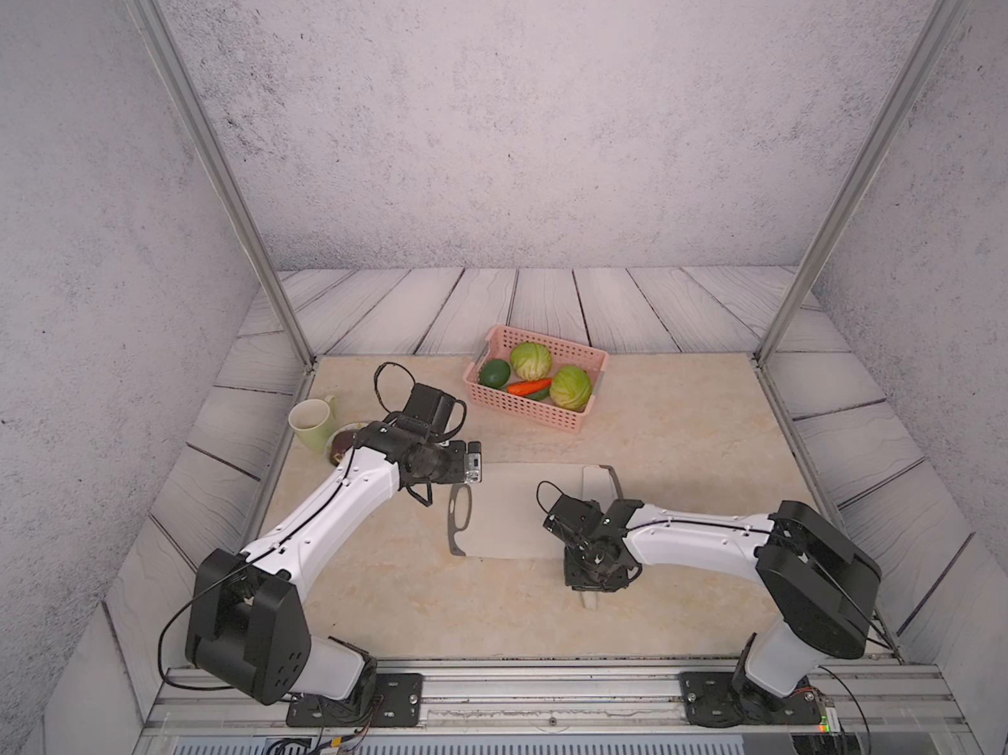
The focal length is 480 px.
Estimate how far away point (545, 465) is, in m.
1.03
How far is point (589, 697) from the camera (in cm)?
75.8
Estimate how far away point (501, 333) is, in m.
1.20
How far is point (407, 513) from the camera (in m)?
0.96
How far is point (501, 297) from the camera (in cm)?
113.8
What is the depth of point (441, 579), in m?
0.88
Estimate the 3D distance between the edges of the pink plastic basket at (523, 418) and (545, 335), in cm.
23.0
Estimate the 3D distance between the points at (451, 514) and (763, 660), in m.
0.56
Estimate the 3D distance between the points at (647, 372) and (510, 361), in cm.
34.6
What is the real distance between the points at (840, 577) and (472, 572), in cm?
58.6
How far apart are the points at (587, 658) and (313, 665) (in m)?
0.47
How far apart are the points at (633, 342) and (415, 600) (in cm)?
80.0
